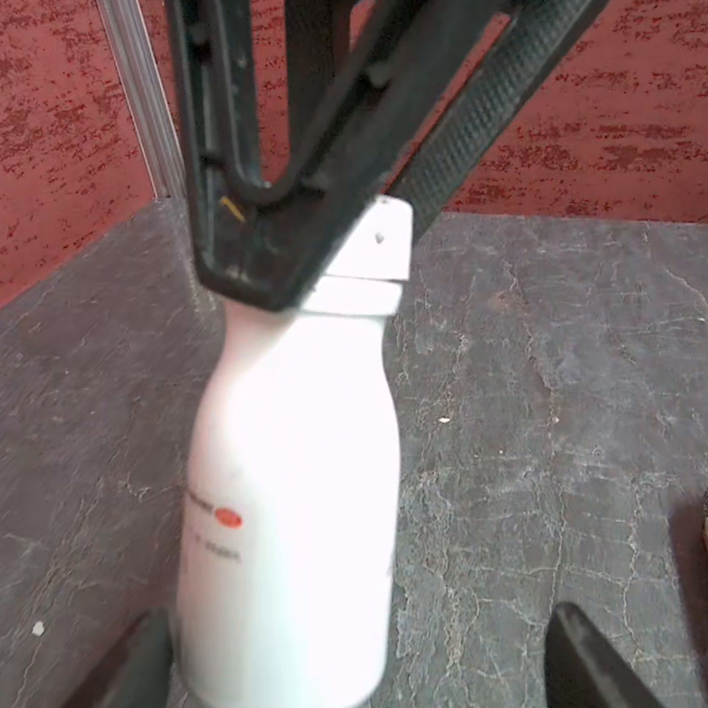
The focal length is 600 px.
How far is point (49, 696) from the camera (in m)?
0.259
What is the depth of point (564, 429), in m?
0.345
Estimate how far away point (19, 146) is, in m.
0.592
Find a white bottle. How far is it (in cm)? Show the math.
Pixel: (284, 591)
Endpoints: (190, 453), (399, 468)
Apparent span = √((399 - 190)² + (468 - 453)²) = 210 px
Actual span ≈ 3.1 cm
Depth = focal length × actual span / apparent span = 600 × 3.1 / 210 = 8.9 cm
